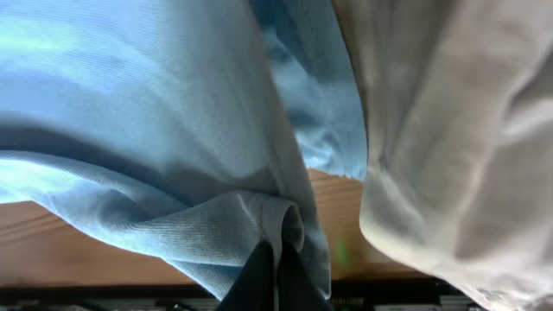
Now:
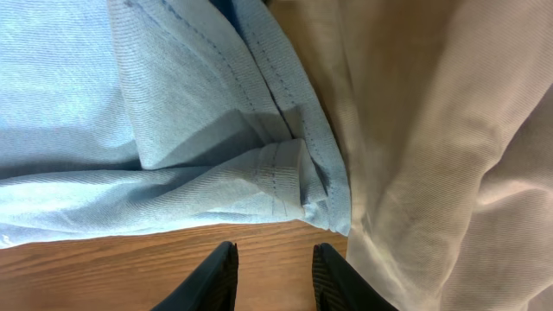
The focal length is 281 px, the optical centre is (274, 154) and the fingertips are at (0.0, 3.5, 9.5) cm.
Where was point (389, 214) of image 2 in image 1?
[410, 138]
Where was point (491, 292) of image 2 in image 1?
[512, 218]
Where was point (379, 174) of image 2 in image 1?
[401, 95]
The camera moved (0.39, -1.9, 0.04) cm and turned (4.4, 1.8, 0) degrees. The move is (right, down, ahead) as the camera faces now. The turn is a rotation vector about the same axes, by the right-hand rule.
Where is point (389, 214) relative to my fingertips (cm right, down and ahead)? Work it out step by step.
Same point in image 1: (410, 138)
Lens distortion: small
Without the rotation = (410, 138) rotated by (-4.4, -1.8, 0) degrees = (399, 160)
Disparity in y = 160 − 214 = -54 px
Pixels from centre = 160 − 154 = 6 px
Depth = (focal length × move down − pixels from centre × move ahead) / disparity = (281 × (-1.9) − 6 × 0.04) / (-54) = (-533.9 − 0.24) / (-54) = -534.14 / (-54) = 9.9 cm
Right of the camera = (x − centre x) × depth / focal length = (389 − 274) × 9.9 / 281 = 4.1 cm
Down from the camera = (y − centre y) × depth / focal length = (214 − 154) × 9.9 / 281 = 2.1 cm
Offset = (right, down, depth) − fingertips = (4.1, 2.1, 9.9) − (0.0, 3.5, 9.5) = (4.1, -1.4, 0.4) cm
Would the fingertips close on that exact spot? maybe
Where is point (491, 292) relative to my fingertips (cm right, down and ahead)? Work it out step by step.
Same point in image 1: (512, 218)
Lens distortion: small
Without the rotation = (512, 218) rotated by (-4.4, -1.8, 0) degrees = (502, 239)
Disparity in y = 239 − 292 = -53 px
Pixels from centre = 239 − 154 = 85 px
Depth = (focal length × move down − pixels from centre × move ahead) / disparity = (281 × (-1.9) − 85 × 0.04) / (-53) = (-533.9 − 3.4) / (-53) = -537.3 / (-53) = 10.1 cm
Right of the camera = (x − centre x) × depth / focal length = (491 − 274) × 10.1 / 281 = 7.8 cm
Down from the camera = (y − centre y) × depth / focal length = (292 − 154) × 10.1 / 281 = 5.0 cm
Offset = (right, down, depth) − fingertips = (7.8, 5.0, 10.1) − (0.0, 3.5, 9.5) = (7.8, 1.5, 0.6) cm
Would the fingertips close on that exact spot? no
